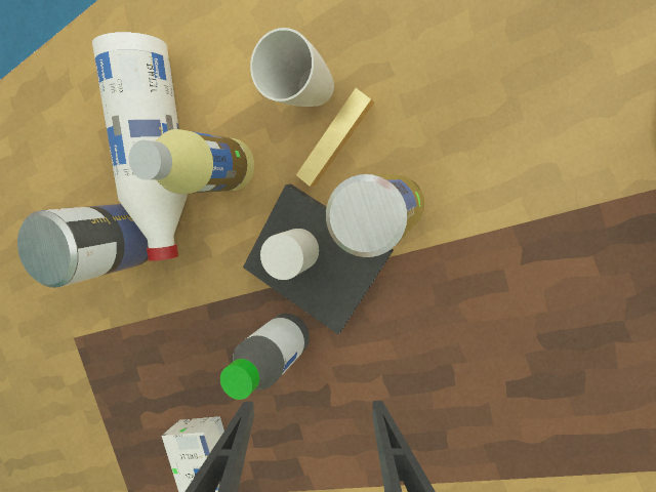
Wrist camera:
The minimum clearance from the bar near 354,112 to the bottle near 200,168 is 5.3 cm.
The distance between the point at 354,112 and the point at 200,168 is 14.3 cm.
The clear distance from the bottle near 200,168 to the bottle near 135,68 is 1.5 cm.
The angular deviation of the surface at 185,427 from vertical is 0°.
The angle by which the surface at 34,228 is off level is 0°.
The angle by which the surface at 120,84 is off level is 16°.
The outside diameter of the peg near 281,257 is 4.2 cm.
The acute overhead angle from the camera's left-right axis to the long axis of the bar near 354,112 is 53°.
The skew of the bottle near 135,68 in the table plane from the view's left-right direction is 84°.
